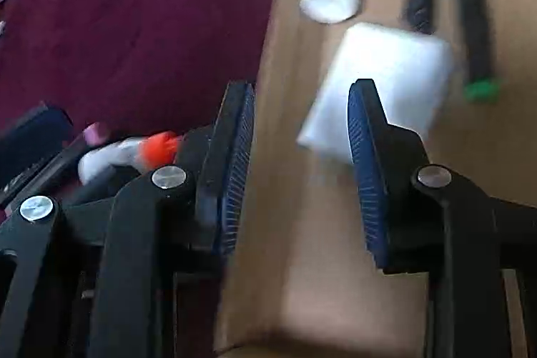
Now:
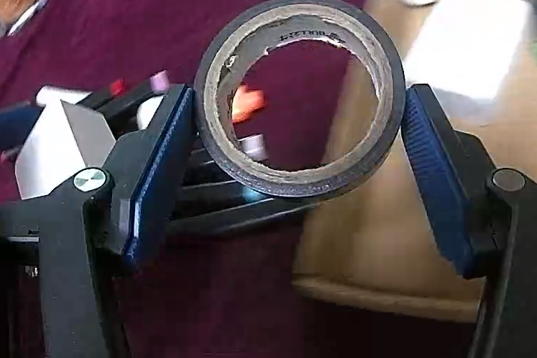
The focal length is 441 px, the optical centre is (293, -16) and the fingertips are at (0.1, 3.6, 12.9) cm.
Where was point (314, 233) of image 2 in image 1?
[233, 296]
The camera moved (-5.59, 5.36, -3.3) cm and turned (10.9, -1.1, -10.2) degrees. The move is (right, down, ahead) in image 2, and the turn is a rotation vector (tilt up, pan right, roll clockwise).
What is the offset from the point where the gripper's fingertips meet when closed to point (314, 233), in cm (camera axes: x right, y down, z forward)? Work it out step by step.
Same point in image 1: (233, 296)
Lens distortion: too large to triangulate
Estimated depth ≈ 14.5 cm
Right of the camera ≈ 0.8 cm
Down from the camera ≈ 9.3 cm
Offset = (right, down, depth) - fingertips = (0.8, 9.3, 14.5) - (0.1, 3.6, 12.9) = (0.7, 5.7, 1.6) cm
Between the fingers? no
